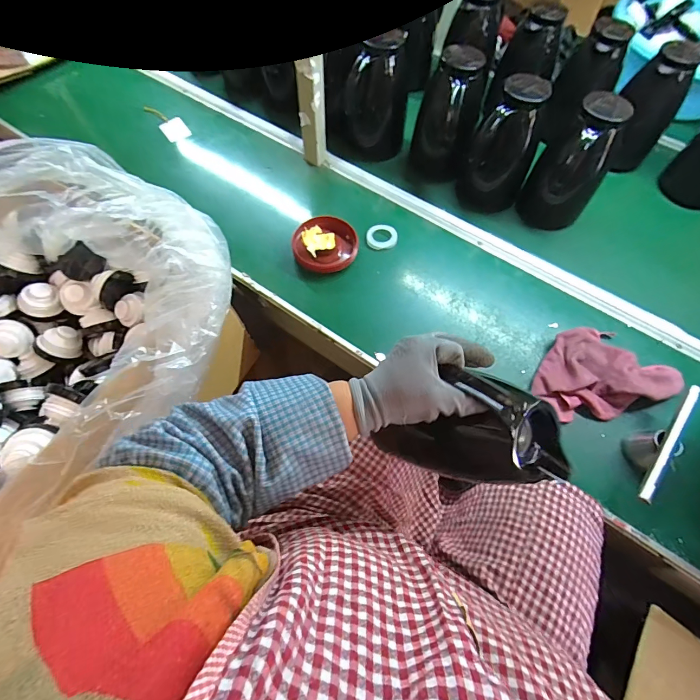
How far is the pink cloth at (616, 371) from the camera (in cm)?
62.8
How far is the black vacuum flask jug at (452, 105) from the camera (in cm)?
76.7
